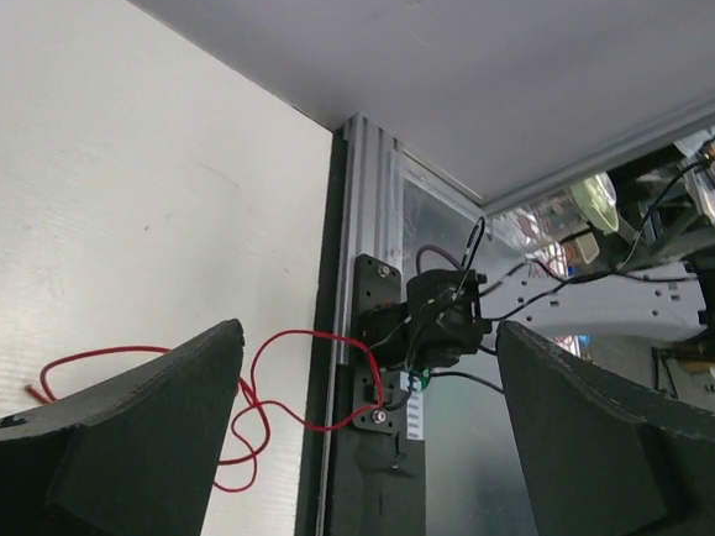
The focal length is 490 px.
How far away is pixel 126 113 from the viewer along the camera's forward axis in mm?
430

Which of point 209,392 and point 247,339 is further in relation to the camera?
point 247,339

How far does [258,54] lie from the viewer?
575 millimetres

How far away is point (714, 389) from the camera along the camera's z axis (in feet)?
12.41

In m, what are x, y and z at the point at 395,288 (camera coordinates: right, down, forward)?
(0.047, 0.025, 0.589)

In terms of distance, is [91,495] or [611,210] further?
[611,210]

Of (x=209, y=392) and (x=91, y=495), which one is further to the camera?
(x=209, y=392)

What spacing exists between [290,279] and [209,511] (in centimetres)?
22.1

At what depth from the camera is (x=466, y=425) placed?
2.010 feet

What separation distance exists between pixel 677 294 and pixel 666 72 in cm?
31.3

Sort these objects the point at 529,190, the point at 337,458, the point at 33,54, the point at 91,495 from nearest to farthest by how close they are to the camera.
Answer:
1. the point at 91,495
2. the point at 33,54
3. the point at 337,458
4. the point at 529,190

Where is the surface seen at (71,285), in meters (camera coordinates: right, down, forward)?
(-0.209, 0.013, 0.357)

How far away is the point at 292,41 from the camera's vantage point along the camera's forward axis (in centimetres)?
56.2

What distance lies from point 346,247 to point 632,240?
3655 millimetres

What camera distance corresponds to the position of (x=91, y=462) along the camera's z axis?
0.237ft

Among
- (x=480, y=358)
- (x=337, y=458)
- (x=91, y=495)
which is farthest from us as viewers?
(x=480, y=358)

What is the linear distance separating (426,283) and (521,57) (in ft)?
1.02

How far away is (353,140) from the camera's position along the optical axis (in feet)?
2.12

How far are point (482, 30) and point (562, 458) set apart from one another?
1.776 ft

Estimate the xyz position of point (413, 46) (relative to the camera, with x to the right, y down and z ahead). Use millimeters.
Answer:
(65, -256, 559)

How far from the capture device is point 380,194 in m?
0.64

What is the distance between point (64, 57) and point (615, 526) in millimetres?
486

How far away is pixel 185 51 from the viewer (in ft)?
1.62
